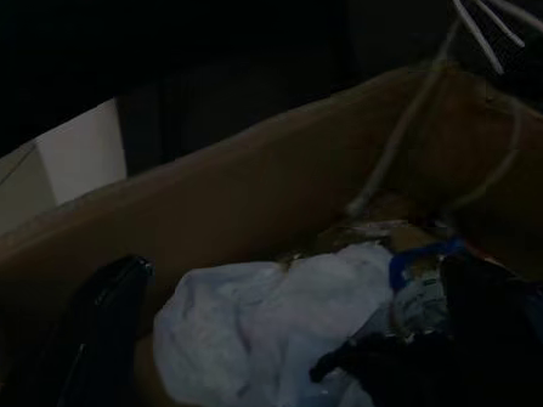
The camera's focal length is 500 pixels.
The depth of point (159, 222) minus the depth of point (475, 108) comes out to -0.127 meters.
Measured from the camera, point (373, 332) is 0.364 meters away.
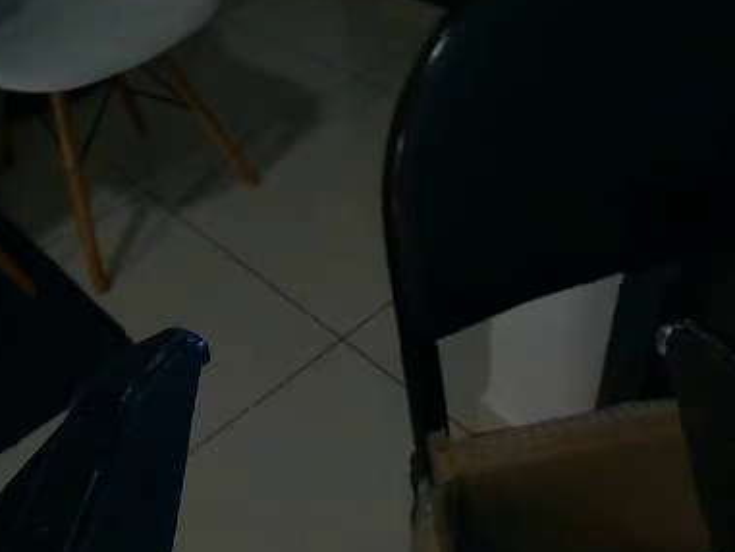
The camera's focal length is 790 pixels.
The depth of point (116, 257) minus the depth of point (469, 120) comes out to 0.909 meters.
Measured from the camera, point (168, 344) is 0.097 meters away.
